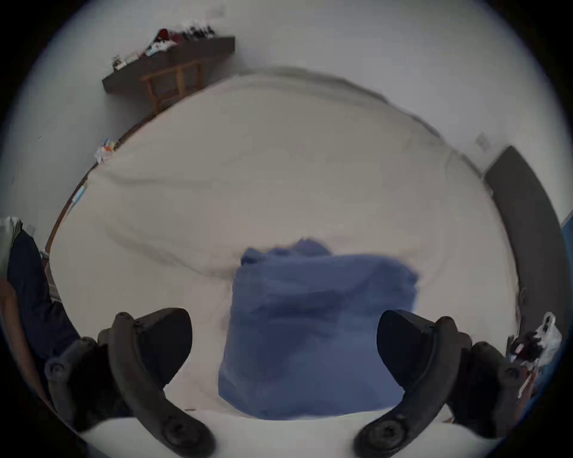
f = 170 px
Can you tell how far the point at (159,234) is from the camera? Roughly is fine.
around 8 in
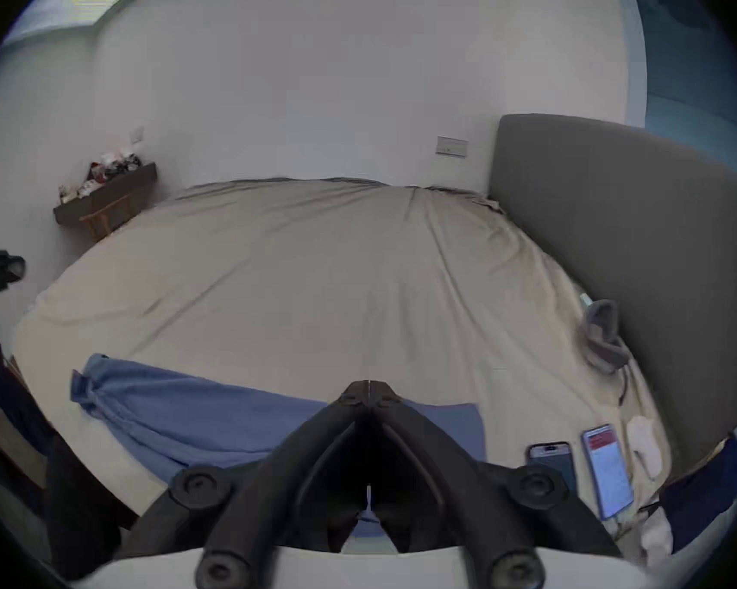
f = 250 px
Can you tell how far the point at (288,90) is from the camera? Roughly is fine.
around 37 in
